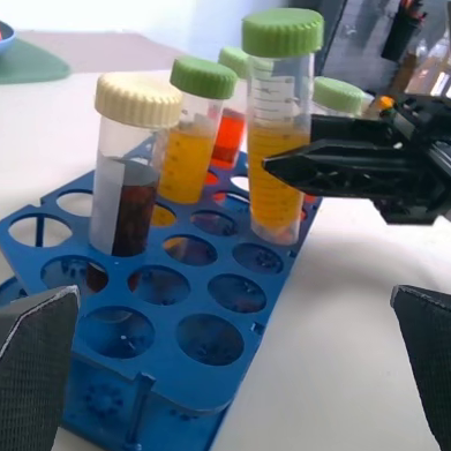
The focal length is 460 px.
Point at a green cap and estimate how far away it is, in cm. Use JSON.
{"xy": [276, 32], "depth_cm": 19.0}
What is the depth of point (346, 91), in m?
0.280
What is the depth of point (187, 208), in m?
0.265
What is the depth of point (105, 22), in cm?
80.7
